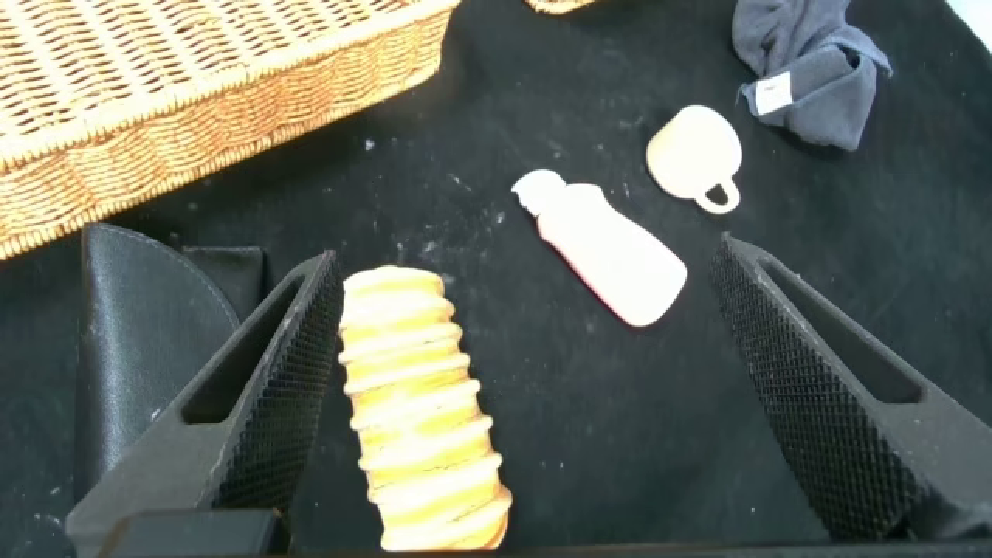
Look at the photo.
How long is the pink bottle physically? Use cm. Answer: 11.5cm
